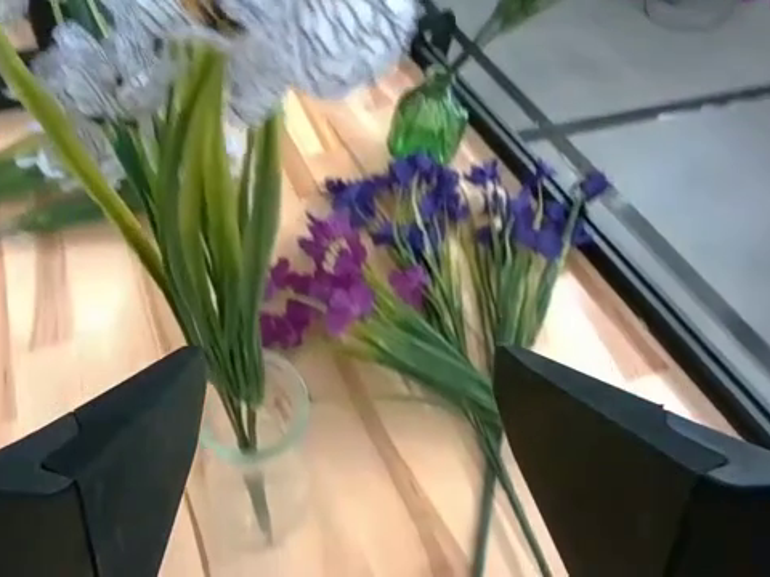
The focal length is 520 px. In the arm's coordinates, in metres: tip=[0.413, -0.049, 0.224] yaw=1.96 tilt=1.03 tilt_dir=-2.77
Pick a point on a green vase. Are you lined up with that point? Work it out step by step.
Green vase: pixel (429, 122)
Where the gripper would land if it went straight down: (315, 570)
Offset right in the image ≈ 0.099 m
Offset up in the image ≈ 0.343 m
Image right, in the arm's axes = (cos(yaw), sin(yaw)) = (cos(1.96), sin(1.96)) = (-0.379, 0.925)
Image up, in the arm's axes = (-sin(yaw), cos(yaw)) = (-0.925, -0.379)
Move = offset right · image right + offset up · image up = 0.099 · (-0.379, 0.925) + 0.343 · (-0.925, -0.379) = (-0.355, -0.038) m
Target = tip + move = (0.413, -0.049) + (-0.355, -0.038) = (0.058, -0.087) m
Length of the move = √((-0.355)² + (-0.038)²) = 0.357 m
Lined up (within 0.02 m)? 0.357 ≥ 0.02, so no
